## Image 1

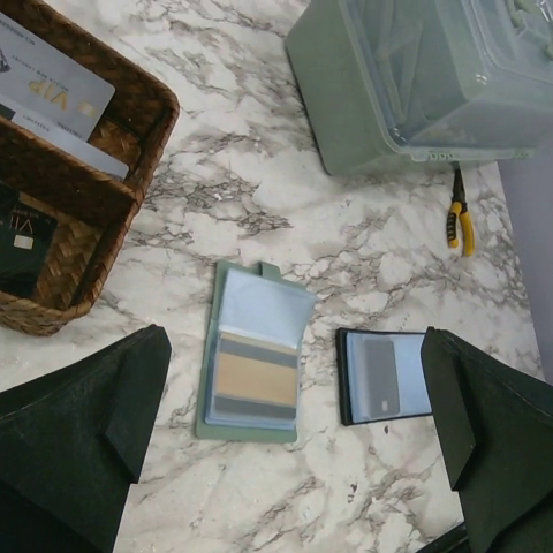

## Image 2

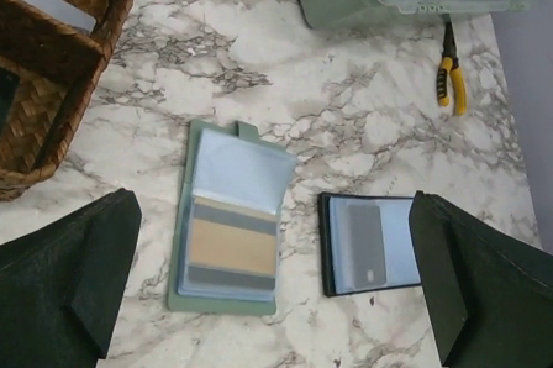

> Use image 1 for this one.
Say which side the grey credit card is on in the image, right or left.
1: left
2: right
2
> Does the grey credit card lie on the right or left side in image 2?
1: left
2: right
2
